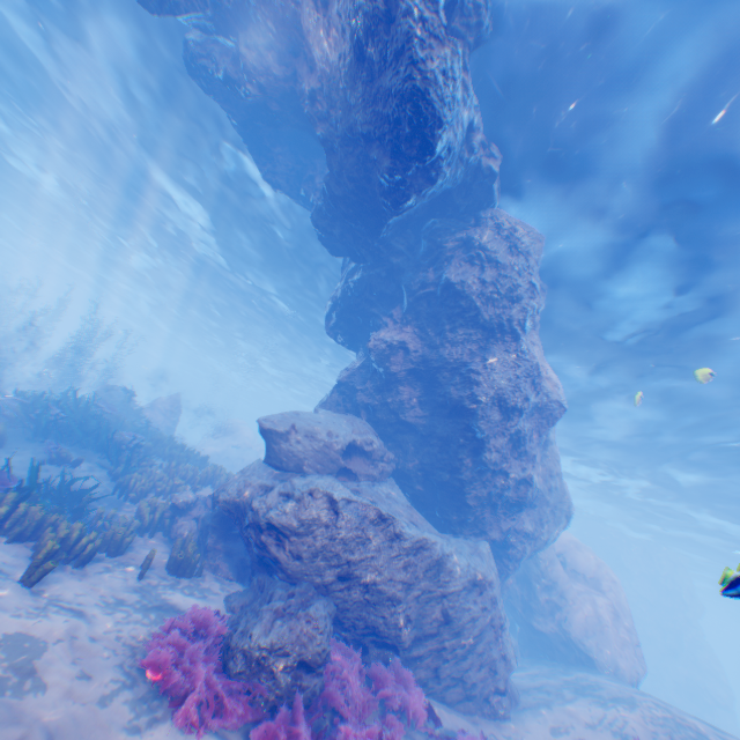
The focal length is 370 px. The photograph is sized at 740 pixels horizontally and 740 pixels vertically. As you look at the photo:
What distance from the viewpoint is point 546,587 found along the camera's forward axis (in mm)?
15508

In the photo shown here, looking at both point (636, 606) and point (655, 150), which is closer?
point (655, 150)

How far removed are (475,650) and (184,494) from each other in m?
8.42

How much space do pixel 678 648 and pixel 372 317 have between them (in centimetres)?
4284

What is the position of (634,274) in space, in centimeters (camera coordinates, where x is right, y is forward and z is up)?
(817, 1144, 295)

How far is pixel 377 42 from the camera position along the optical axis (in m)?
6.33

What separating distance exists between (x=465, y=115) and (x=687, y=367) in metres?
12.7

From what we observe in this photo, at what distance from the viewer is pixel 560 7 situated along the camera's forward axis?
23.1 feet

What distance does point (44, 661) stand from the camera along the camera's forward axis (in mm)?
4516

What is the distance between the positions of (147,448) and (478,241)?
46.3 feet

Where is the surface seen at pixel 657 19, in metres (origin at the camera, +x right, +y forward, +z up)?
(5.16, 6.65, 6.31)

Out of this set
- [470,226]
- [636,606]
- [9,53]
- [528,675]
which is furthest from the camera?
[636,606]

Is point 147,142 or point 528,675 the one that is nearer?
point 528,675

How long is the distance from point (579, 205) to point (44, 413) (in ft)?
56.9

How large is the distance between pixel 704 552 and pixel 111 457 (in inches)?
1815

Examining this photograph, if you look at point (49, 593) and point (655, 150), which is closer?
point (49, 593)

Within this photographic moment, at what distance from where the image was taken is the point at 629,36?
6.98 metres

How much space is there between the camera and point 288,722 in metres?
5.39

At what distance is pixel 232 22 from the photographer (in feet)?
27.0

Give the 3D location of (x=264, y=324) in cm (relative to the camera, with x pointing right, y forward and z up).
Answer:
(-869, 3038, 375)

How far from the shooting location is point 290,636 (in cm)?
591

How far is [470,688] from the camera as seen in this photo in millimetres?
8820

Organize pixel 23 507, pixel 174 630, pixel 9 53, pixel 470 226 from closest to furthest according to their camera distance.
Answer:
pixel 174 630 → pixel 23 507 → pixel 470 226 → pixel 9 53
